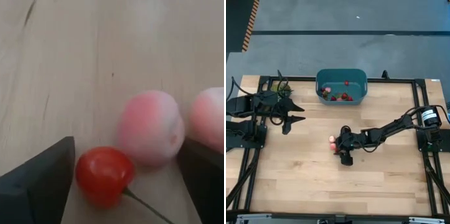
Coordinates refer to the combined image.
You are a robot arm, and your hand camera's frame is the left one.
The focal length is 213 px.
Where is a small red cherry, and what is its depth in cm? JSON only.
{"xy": [105, 173], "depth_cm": 8.5}
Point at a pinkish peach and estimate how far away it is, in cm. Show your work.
Pixel: (150, 127)
Endpoints: (121, 114), (182, 142)
Size in pixels = √((182 − 121)² + (142 − 114)²) = 67 px
Actual size ≈ 2.9 cm
Distance = focal length × actual size / size in pixels = 213 × 2.9 / 67 = 9.2 cm
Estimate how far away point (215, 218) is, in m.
0.077
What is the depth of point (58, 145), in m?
0.095
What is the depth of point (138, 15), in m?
0.141
